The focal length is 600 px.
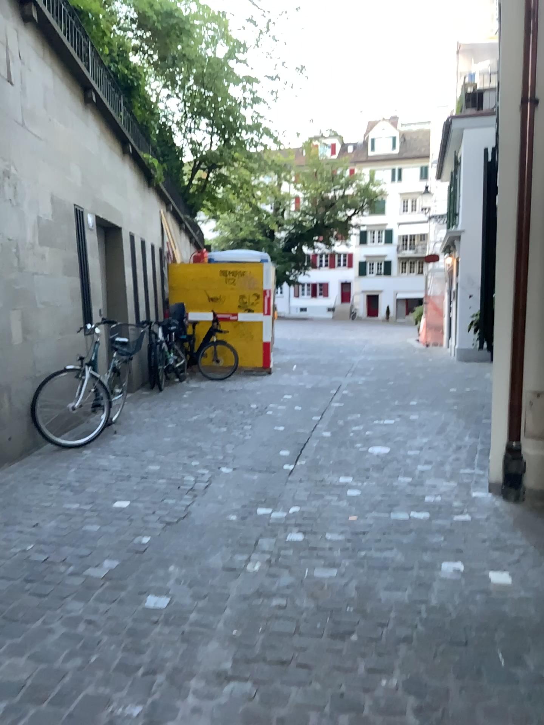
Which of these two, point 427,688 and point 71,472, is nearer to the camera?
point 427,688

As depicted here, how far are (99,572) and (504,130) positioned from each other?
3.46 metres

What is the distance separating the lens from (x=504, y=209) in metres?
3.79

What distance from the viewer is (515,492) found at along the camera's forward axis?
3.82 meters

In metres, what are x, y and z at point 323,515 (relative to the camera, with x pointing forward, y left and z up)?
(3.70, -0.32, -0.99)

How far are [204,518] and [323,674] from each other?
1.66m

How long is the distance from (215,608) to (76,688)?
701mm

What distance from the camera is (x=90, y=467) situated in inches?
182

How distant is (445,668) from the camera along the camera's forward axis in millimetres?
2111

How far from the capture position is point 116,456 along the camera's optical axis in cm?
498

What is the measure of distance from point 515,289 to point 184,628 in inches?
105

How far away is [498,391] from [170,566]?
226 centimetres

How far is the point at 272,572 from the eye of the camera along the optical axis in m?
2.91

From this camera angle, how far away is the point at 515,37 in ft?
12.2

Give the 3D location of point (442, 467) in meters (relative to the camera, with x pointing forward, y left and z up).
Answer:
(4.62, -1.31, -0.86)

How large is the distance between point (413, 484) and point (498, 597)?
5.40 ft

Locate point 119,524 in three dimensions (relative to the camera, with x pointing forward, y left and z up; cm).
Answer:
(345, 87, -97)

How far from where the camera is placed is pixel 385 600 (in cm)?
260

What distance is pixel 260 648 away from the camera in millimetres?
2246
